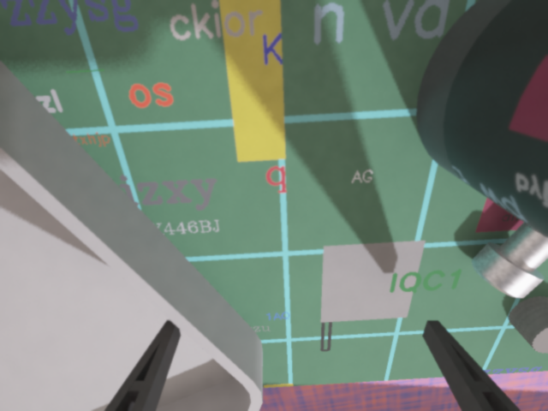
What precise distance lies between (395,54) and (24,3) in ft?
0.311

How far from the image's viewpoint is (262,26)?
0.075 metres

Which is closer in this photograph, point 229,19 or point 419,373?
point 229,19

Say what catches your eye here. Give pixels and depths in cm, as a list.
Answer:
- bolt (514,262): 9.8 cm
- cap (532,322): 11.9 cm

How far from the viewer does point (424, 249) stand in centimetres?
11.0

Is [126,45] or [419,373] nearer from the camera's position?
[126,45]

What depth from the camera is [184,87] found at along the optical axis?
3.19 inches

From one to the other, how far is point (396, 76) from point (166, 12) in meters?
0.063

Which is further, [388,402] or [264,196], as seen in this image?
[388,402]

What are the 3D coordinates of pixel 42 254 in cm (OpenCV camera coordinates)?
(-8.2, 1.8, 10.3)

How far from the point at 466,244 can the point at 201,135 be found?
10.4 cm

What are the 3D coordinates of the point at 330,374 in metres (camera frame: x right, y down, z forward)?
(0.028, 0.086, 0.147)

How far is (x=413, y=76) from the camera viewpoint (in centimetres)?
8.1

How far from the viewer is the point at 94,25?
0.241ft

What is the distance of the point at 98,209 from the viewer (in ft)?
0.270

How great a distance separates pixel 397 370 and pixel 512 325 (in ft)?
0.185

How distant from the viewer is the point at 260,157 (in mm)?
91

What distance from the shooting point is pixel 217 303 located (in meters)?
0.113
